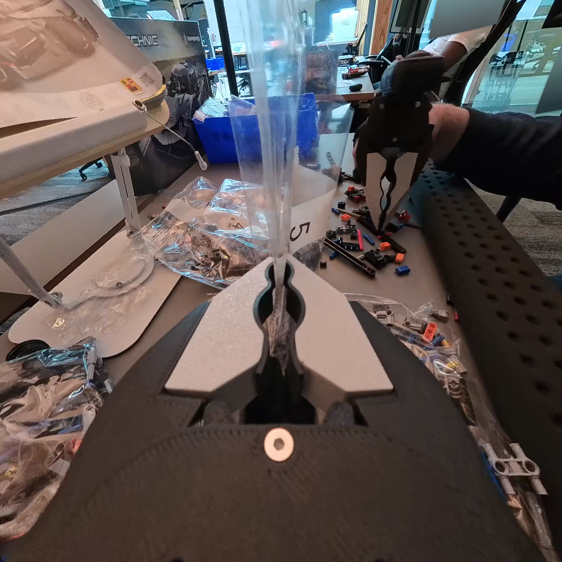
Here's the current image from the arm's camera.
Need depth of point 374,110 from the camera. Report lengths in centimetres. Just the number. 29.6
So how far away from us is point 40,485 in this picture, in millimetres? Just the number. 153
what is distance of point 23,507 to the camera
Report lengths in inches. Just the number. 5.7
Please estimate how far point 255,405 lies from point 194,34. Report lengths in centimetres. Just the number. 83.0
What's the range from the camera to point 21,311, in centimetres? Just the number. 30.6
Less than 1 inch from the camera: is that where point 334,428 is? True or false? False.
